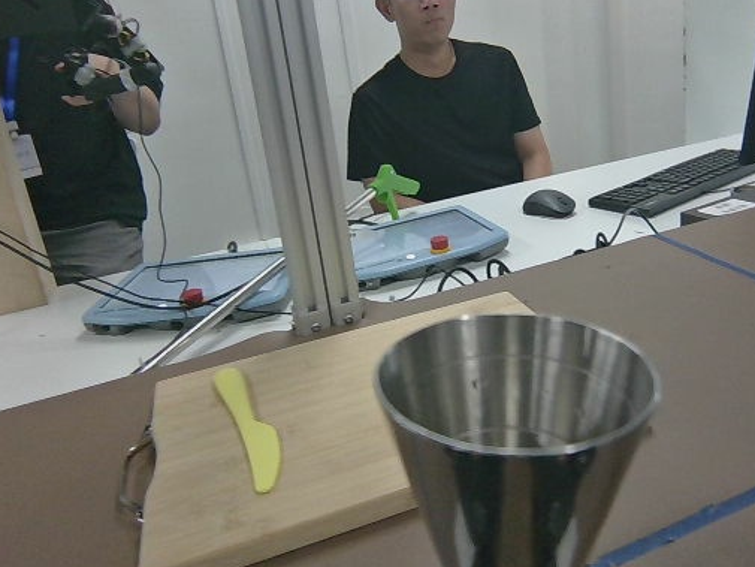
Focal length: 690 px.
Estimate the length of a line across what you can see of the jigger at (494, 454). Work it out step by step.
True size ≈ 3.6 cm
Edge pixels: (401, 454), (631, 454)
Apparent size = 631 - 401 = 230 px
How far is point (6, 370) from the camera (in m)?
0.933
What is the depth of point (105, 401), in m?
0.602
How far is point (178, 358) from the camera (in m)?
0.889
